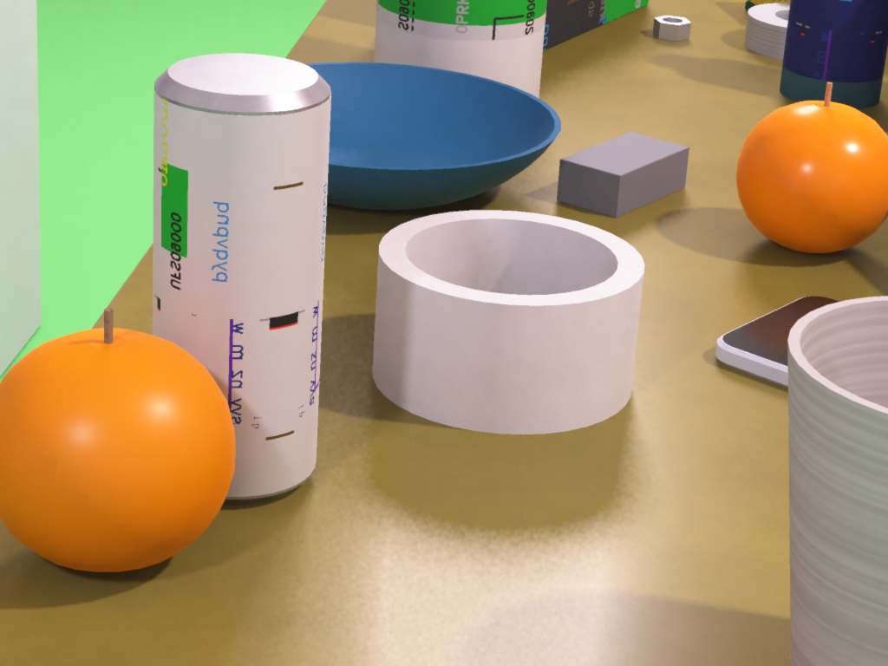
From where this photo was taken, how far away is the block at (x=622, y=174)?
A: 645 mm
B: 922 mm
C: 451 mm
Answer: B
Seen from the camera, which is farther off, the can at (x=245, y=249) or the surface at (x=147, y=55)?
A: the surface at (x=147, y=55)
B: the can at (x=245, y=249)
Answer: A
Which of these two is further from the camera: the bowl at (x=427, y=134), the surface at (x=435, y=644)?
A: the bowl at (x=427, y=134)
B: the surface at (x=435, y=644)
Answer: A
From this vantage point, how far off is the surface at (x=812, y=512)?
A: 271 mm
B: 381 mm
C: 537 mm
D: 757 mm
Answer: C
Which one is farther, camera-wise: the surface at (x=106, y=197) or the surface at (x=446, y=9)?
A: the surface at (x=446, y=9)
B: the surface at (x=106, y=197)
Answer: B
